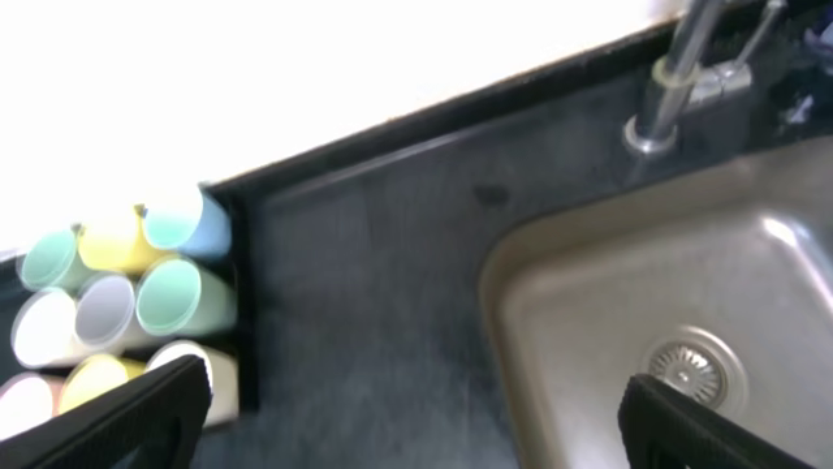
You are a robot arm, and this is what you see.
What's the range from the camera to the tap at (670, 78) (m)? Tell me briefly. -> Around 0.367 m.
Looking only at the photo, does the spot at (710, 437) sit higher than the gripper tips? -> No.
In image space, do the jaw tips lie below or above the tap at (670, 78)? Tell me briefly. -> In the photo, the jaw tips are below the tap at (670, 78).
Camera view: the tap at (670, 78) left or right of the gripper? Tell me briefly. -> Right, that's it.
